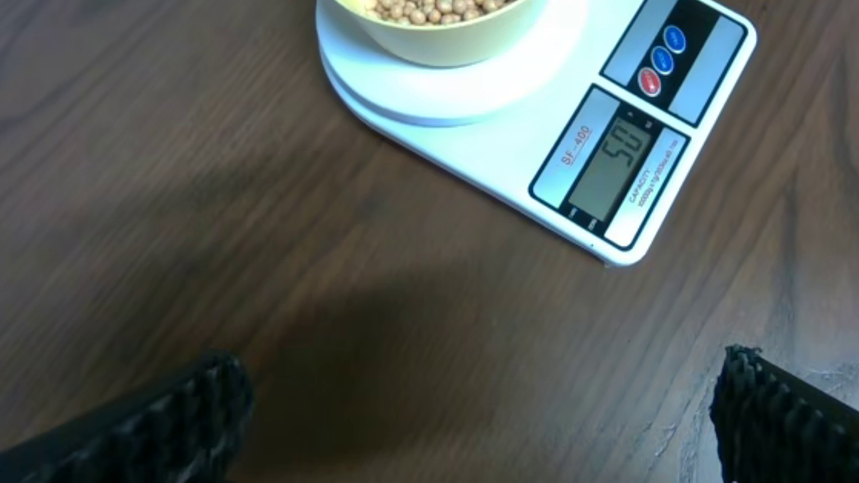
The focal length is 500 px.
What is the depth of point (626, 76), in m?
0.253
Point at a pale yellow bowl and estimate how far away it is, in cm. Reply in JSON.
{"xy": [463, 43], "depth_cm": 21.4}
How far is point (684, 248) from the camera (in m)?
0.241
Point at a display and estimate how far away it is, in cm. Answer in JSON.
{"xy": [624, 145], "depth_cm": 24.3}
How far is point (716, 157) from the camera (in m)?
0.255
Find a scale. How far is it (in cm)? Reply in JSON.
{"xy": [569, 123], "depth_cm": 24.7}
